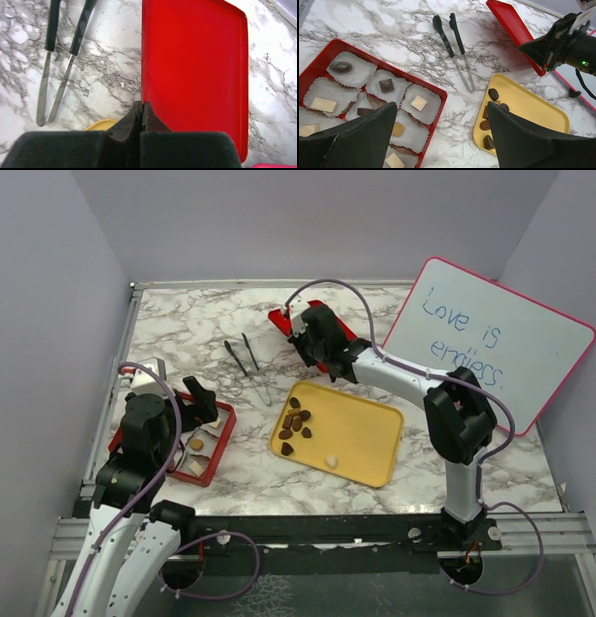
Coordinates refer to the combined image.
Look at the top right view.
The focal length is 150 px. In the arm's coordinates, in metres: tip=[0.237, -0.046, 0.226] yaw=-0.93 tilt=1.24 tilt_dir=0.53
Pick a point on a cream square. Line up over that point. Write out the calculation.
Cream square: pixel (418, 103)
Spot straight below the gripper: (414, 124)
Gap right in the image ≈ 0.005 m
Gap up in the image ≈ 0.047 m
Image right, in the arm's axes = (cos(yaw), sin(yaw)) = (cos(-0.93), sin(-0.93)) = (0.598, -0.802)
Image up, in the arm's axes = (-sin(yaw), cos(yaw)) = (0.802, 0.598)
Move = gap right × image right + gap up × image up = 0.005 × (0.598, -0.802) + 0.047 × (0.802, 0.598) = (0.041, 0.024) m
New position = tip + move = (0.237, -0.046) + (0.041, 0.024) = (0.278, -0.022) m
Distance to move = √(0.041² + 0.024²) = 0.048 m
Lined up already (within 0.02 m)? 0.048 ≥ 0.02, so no
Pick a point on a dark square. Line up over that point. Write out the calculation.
Dark square: pixel (386, 85)
Spot straight below the gripper: (414, 124)
Gap right in the image ≈ -0.067 m
Gap up in the image ≈ 0.080 m
Image right, in the arm's axes = (cos(yaw), sin(yaw)) = (cos(-0.93), sin(-0.93)) = (0.598, -0.802)
Image up, in the arm's axes = (-sin(yaw), cos(yaw)) = (0.802, 0.598)
Move = gap right × image right + gap up × image up = -0.067 × (0.598, -0.802) + 0.080 × (0.802, 0.598) = (0.024, 0.102) m
New position = tip + move = (0.237, -0.046) + (0.024, 0.102) = (0.261, 0.056) m
Distance to move = √(0.024² + 0.102²) = 0.105 m
Lined up already (within 0.02 m)? 0.105 ≥ 0.02, so no
